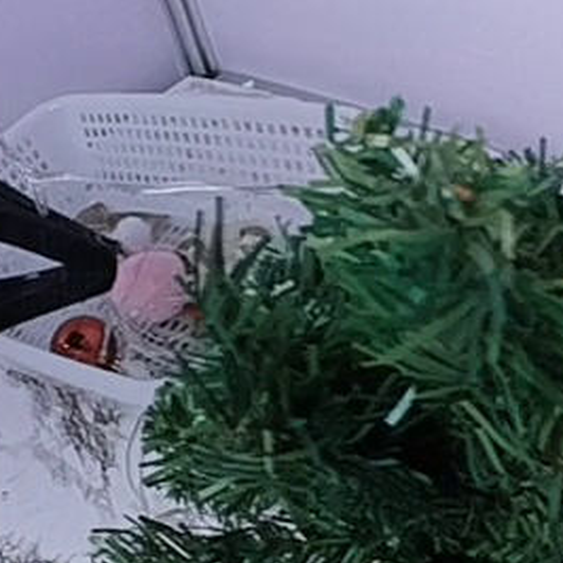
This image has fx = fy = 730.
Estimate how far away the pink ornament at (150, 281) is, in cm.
52.7
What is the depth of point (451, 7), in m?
0.544
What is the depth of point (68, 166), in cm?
65.8
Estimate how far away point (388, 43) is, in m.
0.627
